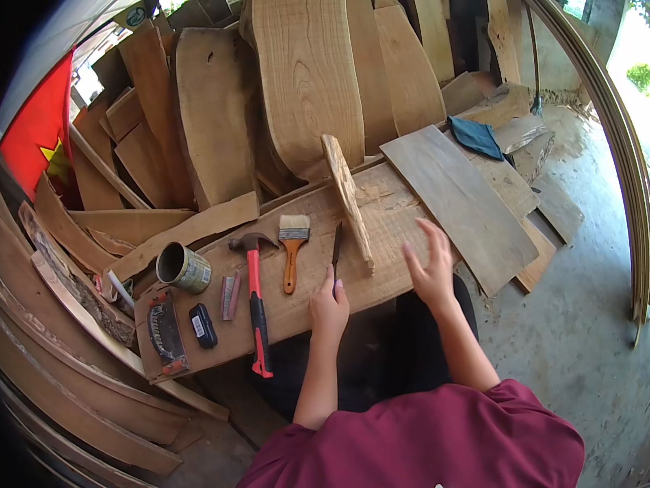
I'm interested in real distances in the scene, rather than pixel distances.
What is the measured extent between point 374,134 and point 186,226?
2.151ft

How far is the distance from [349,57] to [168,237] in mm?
739

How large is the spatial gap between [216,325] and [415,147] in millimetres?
692

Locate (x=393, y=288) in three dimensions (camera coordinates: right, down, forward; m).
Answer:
(0.145, 0.094, 0.513)

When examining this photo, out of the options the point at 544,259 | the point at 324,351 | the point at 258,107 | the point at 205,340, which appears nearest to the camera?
the point at 324,351

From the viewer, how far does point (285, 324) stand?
0.515 m

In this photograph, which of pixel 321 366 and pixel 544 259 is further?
pixel 544 259

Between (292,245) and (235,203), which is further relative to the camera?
(235,203)

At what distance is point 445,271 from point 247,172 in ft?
1.920

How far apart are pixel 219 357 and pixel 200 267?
219 millimetres

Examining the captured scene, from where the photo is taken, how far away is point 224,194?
0.681 meters

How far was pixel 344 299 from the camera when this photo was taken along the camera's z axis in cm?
47.2

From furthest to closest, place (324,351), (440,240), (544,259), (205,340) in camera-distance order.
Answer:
(544,259), (205,340), (324,351), (440,240)

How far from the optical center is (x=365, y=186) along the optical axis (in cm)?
61.8

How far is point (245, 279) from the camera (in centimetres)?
57.5

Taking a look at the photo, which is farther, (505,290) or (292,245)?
(505,290)

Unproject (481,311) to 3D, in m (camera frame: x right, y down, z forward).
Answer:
(0.534, 0.234, 0.712)

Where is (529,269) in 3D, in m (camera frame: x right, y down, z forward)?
(0.761, 0.089, 0.702)

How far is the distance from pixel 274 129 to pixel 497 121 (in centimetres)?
80.1

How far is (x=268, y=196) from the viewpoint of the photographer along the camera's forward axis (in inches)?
29.06

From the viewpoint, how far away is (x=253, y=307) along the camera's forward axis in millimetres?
528

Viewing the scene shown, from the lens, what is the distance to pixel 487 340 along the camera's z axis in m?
0.667

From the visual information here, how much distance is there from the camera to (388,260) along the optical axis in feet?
1.761
